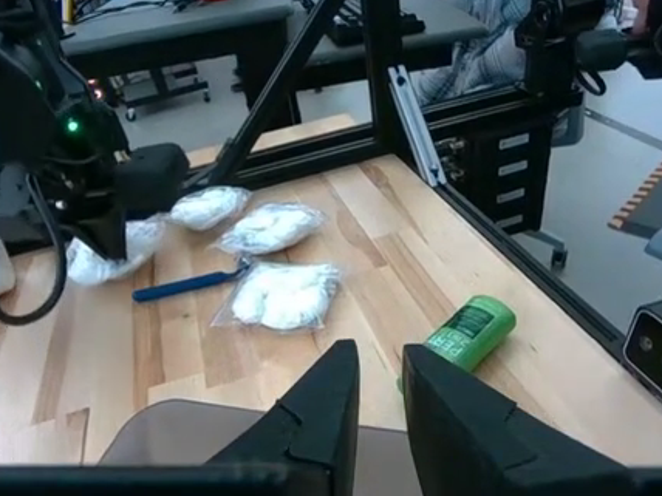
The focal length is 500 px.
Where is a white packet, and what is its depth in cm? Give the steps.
Position in the image: (279, 300)
Edge pixels: (231, 296), (332, 298)
Size in pixels = sqrt((332 - 231)**2 + (298 - 296)**2) = 101 px
Actual size ~ 9.0 cm
Distance = focal length * actual size / size in pixels = 500 * 9.0 / 101 = 44.6 cm
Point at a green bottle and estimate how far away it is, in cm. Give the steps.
Position in the image: (478, 326)
Edge pixels: (454, 314), (491, 351)
Size in pixels = sqrt((491 - 454)**2 + (351 - 314)**2) = 52 px
Actual size ~ 3.6 cm
Distance = focal length * actual size / size in pixels = 500 * 3.6 / 52 = 34.6 cm
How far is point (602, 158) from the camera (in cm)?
225.5
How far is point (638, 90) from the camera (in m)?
2.770
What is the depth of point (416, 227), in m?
0.503
